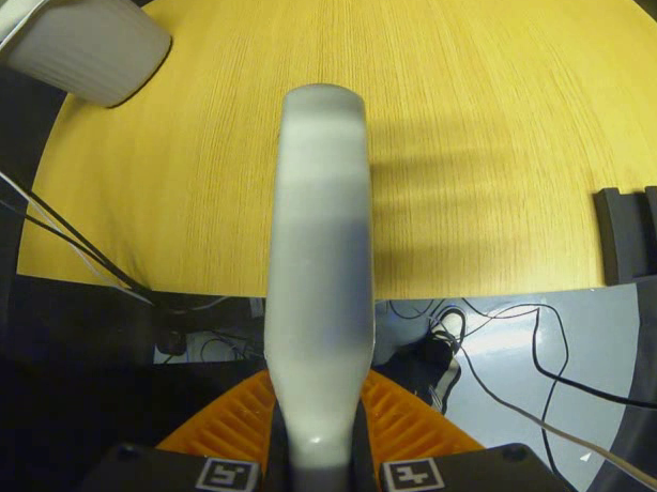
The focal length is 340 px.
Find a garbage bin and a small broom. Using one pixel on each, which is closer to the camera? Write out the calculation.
Garbage bin: pixel (82, 45), depth ~ 31.3 cm
Small broom: pixel (318, 254), depth ~ 9.9 cm
Compare the depths: 9.9 < 31.3
Closer: small broom
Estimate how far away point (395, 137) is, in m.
0.255
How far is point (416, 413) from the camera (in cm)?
9.7
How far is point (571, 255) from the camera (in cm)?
18.3
